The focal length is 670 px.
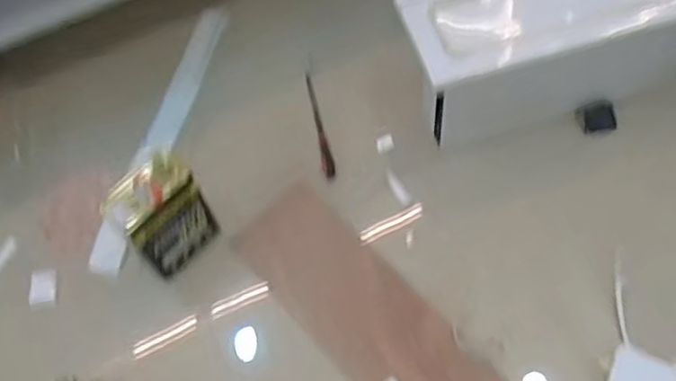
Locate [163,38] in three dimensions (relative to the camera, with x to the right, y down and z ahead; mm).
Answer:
(-422, -368, 1618)

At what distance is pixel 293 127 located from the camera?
1558mm

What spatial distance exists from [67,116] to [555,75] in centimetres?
110.4

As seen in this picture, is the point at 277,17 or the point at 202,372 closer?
the point at 202,372

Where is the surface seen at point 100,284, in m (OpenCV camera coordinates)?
(-0.496, 0.196, 1.396)

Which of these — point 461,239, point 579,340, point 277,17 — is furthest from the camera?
point 277,17

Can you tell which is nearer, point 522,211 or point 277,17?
point 522,211

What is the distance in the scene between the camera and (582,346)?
1.244m

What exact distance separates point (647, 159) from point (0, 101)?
1.429 meters

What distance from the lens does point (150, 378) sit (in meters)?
1.339

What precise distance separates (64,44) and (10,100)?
0.175 m

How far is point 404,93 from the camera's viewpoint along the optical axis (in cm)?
151.8

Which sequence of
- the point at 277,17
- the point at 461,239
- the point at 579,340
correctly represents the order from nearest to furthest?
the point at 579,340
the point at 461,239
the point at 277,17

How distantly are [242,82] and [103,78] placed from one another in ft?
1.061

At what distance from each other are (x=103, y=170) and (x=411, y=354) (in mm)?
793

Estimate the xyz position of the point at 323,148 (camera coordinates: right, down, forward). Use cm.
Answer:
(-3.3, -9.4, 151.2)

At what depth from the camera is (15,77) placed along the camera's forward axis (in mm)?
1519

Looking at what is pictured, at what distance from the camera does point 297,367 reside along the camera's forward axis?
1.358 metres

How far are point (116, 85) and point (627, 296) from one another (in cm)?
120.4

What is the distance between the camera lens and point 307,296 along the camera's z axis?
139.2 centimetres

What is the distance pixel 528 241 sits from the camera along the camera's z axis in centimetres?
138.0

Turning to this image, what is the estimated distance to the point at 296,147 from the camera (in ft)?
5.013

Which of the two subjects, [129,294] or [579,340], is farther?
[129,294]
